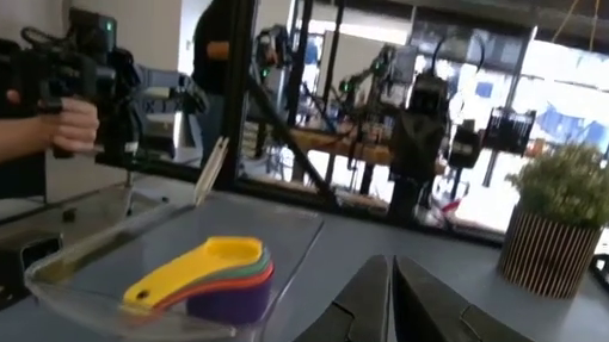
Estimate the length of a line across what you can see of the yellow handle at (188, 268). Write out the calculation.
Actual size ≈ 12.5 cm
Endpoints: (125, 296), (257, 239)
Apparent size = √((257 - 125)² + (296 - 239)²) = 144 px
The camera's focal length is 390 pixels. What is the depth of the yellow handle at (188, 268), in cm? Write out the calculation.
Depth = focal length × actual size / apparent size = 390 × 12.5 / 144 = 33.9 cm
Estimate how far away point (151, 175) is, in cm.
81.2
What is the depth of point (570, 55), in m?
3.903
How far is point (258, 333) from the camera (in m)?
0.380
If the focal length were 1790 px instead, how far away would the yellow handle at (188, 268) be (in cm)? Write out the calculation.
Depth = focal length × actual size / apparent size = 1790 × 12.5 / 144 = 155.4 cm
